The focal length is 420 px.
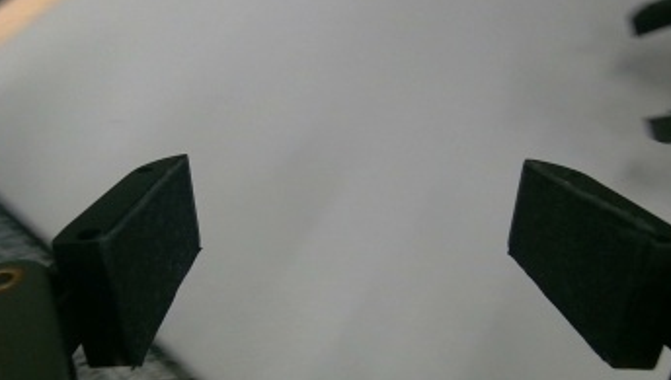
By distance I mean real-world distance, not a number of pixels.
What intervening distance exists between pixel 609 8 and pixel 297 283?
330mm

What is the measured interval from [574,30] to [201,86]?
28.9 centimetres

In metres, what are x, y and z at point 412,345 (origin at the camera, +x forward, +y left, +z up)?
(0.229, -0.042, -0.085)

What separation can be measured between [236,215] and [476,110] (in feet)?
0.585

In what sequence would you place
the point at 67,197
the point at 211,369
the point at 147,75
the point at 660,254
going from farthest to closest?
the point at 147,75, the point at 67,197, the point at 211,369, the point at 660,254

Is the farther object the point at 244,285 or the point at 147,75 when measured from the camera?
the point at 147,75

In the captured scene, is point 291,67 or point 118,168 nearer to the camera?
point 118,168

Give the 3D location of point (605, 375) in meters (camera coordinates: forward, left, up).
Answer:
(0.228, -0.145, -0.099)

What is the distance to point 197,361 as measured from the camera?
229 millimetres

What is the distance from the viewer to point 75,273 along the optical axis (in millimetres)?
67

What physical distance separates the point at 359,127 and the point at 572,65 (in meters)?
0.169

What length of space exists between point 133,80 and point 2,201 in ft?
0.385

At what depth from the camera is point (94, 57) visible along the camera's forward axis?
0.314 meters

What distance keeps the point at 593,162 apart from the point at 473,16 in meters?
0.145

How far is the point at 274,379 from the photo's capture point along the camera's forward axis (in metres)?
0.227

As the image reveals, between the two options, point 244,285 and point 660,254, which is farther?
point 244,285

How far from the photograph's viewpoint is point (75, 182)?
27.0 centimetres

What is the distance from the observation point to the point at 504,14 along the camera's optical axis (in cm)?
33.8

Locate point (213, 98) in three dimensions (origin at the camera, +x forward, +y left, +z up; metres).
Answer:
(0.301, 0.088, 0.066)

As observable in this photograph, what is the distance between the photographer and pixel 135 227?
0.246 ft

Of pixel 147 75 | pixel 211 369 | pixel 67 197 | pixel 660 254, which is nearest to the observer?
pixel 660 254

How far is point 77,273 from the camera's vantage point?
6.7 centimetres

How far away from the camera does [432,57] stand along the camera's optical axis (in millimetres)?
316
